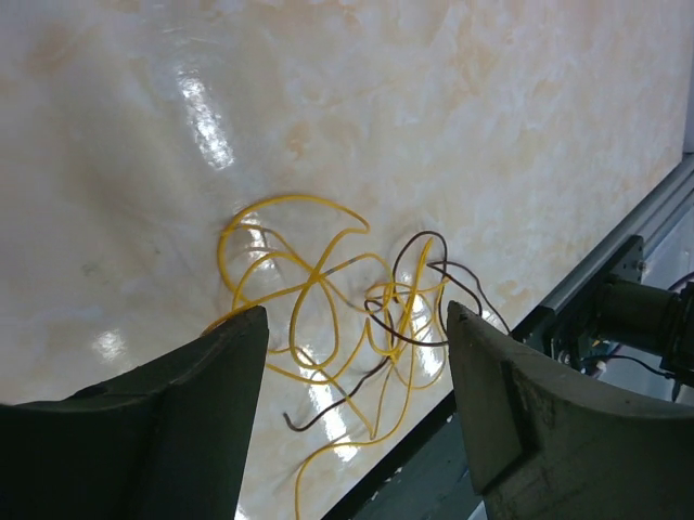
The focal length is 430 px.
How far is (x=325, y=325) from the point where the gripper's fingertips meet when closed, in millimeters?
73

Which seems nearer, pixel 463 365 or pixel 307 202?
pixel 463 365

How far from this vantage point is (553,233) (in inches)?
13.92

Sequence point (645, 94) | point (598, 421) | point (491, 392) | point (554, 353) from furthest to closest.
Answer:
point (645, 94)
point (554, 353)
point (491, 392)
point (598, 421)

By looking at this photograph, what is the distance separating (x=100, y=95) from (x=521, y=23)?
0.809 ft

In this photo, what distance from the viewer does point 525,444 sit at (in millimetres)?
79

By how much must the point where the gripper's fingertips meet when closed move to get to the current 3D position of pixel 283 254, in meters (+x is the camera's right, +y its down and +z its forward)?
(-0.032, -0.022, 0.044)

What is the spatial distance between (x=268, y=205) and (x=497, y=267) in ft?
0.631

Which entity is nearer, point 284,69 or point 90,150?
point 90,150

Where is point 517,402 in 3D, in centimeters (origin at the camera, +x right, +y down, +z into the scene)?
(3.2, 2.8, 8.2)

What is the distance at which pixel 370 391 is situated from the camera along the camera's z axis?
0.829ft

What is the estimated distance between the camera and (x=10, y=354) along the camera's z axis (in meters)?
0.137

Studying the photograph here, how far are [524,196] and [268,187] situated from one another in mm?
209

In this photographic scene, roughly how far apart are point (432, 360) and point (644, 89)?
1.145ft

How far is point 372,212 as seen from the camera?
0.728 ft

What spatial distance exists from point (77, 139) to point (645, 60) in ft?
1.543

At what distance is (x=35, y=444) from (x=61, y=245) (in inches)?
4.43

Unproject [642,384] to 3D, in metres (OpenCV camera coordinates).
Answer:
(0.432, 0.184, 0.625)

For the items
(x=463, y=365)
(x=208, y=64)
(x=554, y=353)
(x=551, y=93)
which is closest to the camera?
(x=463, y=365)

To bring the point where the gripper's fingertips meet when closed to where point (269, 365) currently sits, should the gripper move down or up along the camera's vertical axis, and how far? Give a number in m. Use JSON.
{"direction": "down", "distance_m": 0.031}

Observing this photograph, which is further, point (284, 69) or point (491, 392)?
point (284, 69)

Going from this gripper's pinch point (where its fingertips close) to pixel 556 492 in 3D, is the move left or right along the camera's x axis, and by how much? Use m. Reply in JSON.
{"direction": "right", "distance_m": 0.032}

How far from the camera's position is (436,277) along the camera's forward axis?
10.54 inches

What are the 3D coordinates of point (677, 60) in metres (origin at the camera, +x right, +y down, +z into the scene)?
(0.341, -0.211, 0.440)

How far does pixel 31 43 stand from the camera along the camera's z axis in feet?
0.405

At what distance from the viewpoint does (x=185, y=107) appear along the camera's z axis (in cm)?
15.4

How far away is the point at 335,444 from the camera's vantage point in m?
0.244
